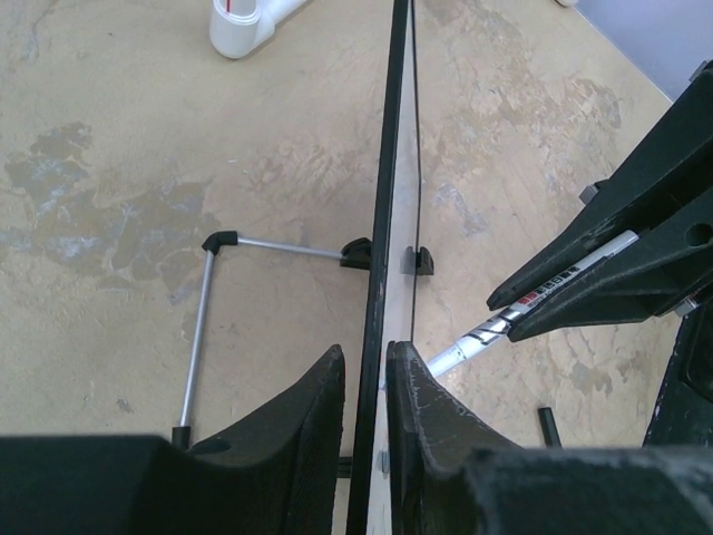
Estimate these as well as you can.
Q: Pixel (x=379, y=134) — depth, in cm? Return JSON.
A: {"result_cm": 42.0}
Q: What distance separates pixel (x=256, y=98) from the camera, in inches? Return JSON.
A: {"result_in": 15.5}
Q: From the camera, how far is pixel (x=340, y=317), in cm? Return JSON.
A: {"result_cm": 36.1}
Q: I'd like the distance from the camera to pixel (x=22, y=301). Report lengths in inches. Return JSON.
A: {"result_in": 12.0}
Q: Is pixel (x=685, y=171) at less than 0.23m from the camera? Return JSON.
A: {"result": true}
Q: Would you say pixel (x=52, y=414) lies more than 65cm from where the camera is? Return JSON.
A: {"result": false}
